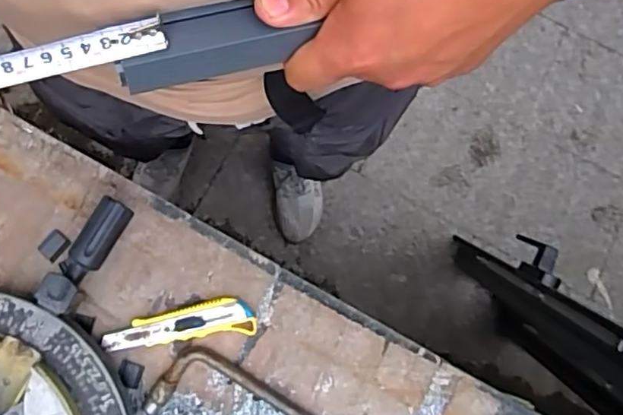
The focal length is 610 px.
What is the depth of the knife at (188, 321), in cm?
68.3
